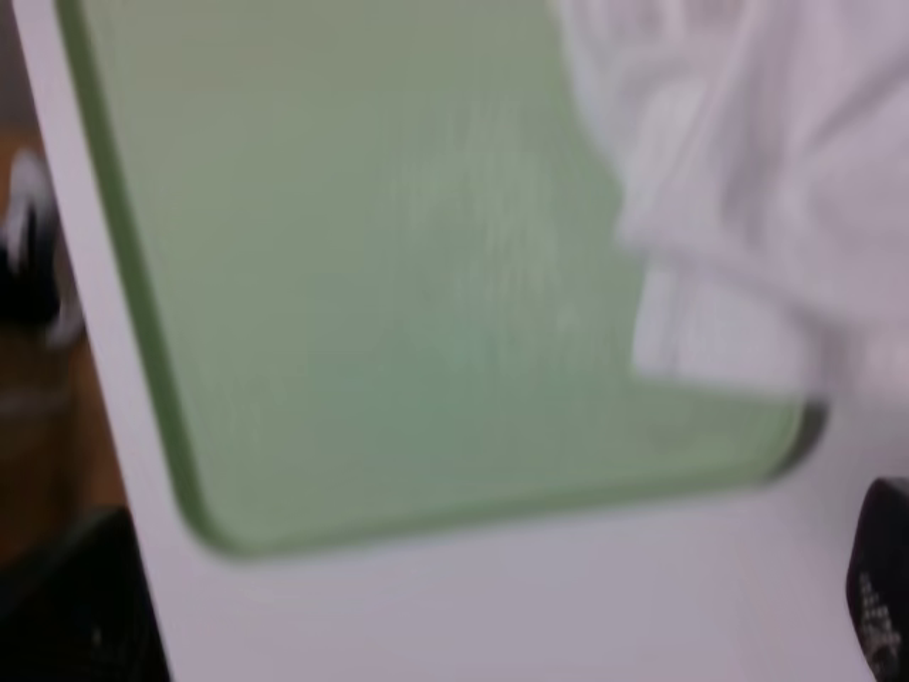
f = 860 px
**Looking at the image, how far left or right of the fingertips is the pale green tray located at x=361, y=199? Measure in cm.**
Probably 4.1 centimetres left.

**How far forward must the end effector still travel before its fingertips come level with the pale green tray? Measure in cm.**
Roughly 23.1 centimetres ahead of the tips.

